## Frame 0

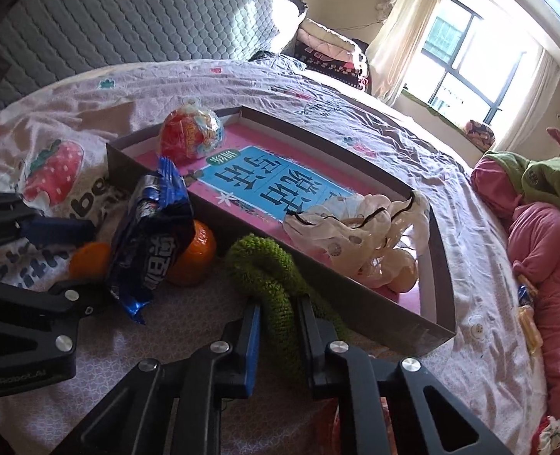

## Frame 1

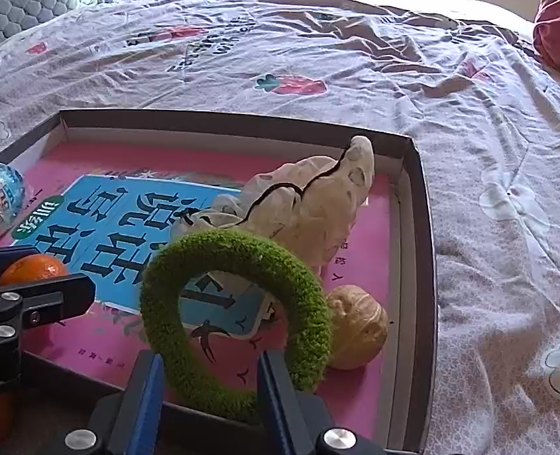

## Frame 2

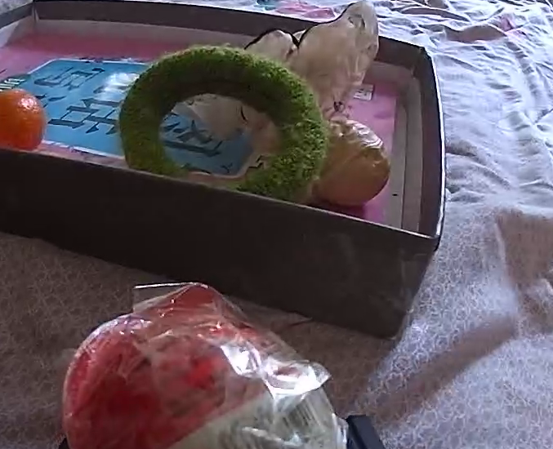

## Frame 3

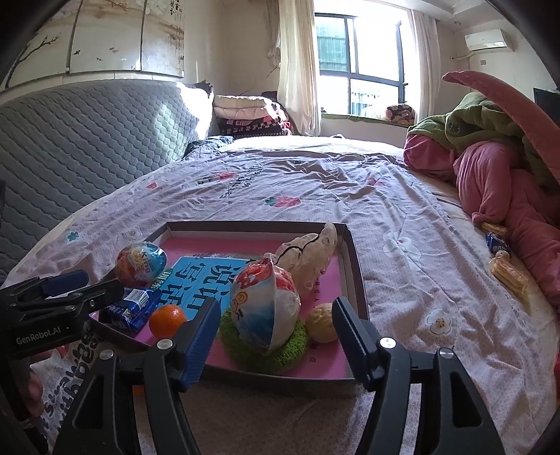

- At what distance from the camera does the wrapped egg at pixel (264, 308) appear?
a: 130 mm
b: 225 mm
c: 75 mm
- a: 130 mm
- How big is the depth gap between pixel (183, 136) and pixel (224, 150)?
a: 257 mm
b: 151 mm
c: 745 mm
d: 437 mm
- b: 151 mm
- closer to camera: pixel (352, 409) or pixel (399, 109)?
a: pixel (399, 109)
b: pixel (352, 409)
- b: pixel (352, 409)
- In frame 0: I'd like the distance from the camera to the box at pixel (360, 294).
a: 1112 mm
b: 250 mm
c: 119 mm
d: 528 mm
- c: 119 mm
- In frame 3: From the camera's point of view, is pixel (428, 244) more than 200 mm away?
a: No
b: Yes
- b: Yes
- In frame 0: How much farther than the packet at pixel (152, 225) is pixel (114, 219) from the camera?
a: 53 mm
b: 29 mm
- a: 53 mm
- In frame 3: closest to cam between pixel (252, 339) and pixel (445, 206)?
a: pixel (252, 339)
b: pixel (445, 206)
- a: pixel (252, 339)
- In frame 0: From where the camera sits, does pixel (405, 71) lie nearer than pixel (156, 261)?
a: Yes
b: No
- b: No
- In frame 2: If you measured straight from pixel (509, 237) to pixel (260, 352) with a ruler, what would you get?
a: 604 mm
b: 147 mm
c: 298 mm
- b: 147 mm
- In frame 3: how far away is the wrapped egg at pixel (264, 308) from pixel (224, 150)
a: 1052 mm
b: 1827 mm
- a: 1052 mm
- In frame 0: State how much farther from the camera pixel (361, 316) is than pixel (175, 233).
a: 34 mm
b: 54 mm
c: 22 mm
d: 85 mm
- a: 34 mm
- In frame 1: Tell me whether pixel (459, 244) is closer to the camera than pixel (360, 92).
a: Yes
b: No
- a: Yes
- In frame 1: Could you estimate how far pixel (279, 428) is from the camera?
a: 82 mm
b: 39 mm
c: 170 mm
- a: 82 mm
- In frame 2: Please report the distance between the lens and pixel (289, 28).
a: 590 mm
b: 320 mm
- b: 320 mm
